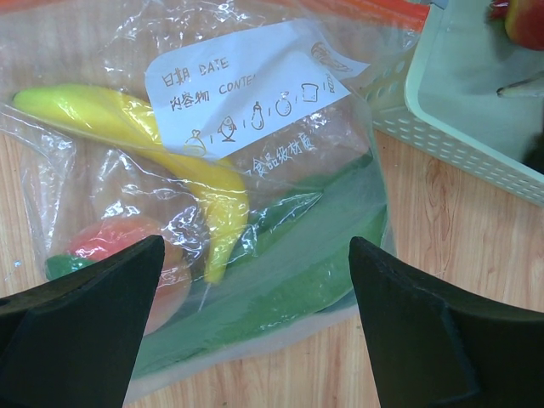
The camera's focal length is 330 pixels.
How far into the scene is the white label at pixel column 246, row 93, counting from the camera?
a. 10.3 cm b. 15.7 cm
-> b
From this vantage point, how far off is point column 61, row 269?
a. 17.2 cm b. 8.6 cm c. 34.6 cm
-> a
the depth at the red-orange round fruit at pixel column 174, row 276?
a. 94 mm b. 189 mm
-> b
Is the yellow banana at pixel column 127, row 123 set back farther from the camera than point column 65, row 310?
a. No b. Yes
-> b
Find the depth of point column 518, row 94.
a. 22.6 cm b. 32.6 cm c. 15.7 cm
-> b
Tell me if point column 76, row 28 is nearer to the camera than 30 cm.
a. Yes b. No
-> a
